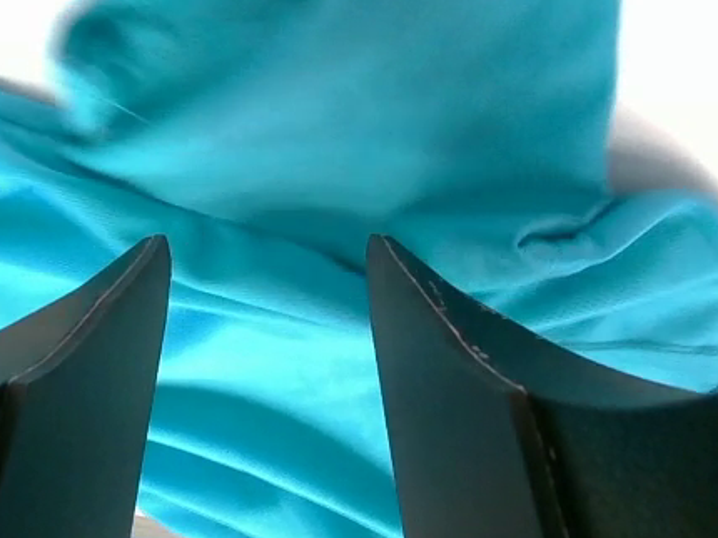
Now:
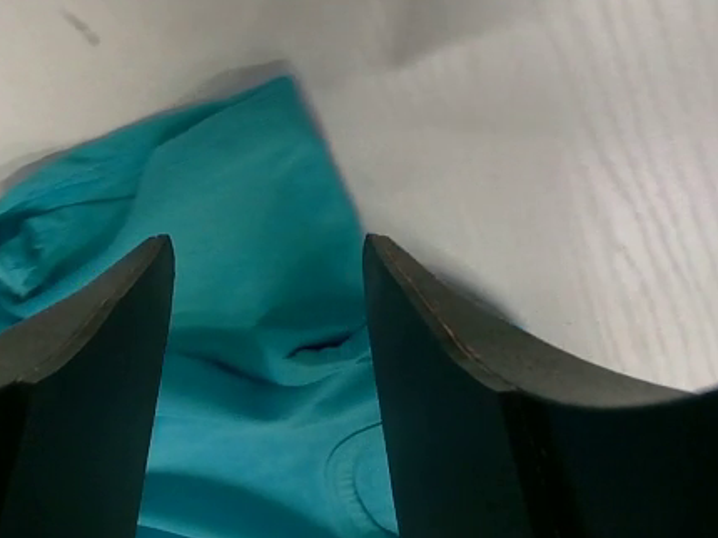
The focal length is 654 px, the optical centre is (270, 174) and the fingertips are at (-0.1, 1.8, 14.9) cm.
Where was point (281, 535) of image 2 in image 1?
[328, 470]
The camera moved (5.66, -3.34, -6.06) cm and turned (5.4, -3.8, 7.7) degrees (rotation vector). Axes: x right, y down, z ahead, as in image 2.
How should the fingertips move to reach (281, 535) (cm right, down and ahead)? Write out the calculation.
In image 1: (328, 470)
Lens distortion: small
Corrected for the turn = (328, 470) rotated by (-5.4, 3.8, -7.7) degrees = (422, 537)
Parallax in x = 422 − 281 = 141 px
Pixels from centre = 422 − 270 = 152 px
Depth = (focal length × move right − pixels from centre × move ahead) ÷ parallax = (654 × 5.66 − 152 × (-6.06)) ÷ 141 = (3701.64 − (-921.12)) ÷ 141 = 4622.76 ÷ 141 = 32.8 cm
Right of the camera ≈ 0.5 cm
Down from the camera ≈ 18.3 cm
Offset = (right, down, depth) − fingertips = (0.5, 18.3, 32.8) − (-0.1, 1.8, 14.9) = (0.6, 16.5, 17.9) cm
Between the fingers? no
